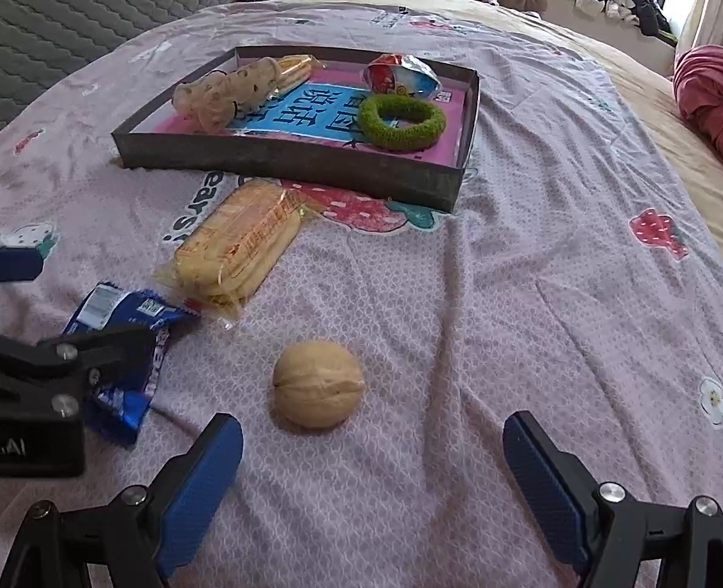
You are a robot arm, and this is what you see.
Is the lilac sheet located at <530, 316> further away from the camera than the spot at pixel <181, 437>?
yep
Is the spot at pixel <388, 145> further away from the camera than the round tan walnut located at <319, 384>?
yep
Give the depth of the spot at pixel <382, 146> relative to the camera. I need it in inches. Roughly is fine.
11
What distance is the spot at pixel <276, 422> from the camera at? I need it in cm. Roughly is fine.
14
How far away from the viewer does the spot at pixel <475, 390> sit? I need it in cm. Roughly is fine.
15
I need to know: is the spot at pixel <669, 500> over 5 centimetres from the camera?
yep
